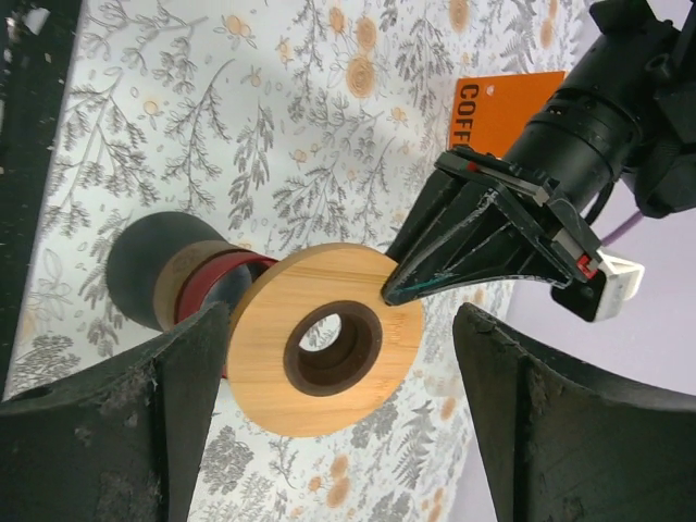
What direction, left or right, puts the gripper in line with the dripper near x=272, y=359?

left

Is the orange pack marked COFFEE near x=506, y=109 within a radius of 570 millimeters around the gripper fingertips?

yes

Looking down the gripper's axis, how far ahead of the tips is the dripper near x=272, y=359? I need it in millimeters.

17 millimeters

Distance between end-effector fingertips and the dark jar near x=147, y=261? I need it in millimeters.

182 millimeters

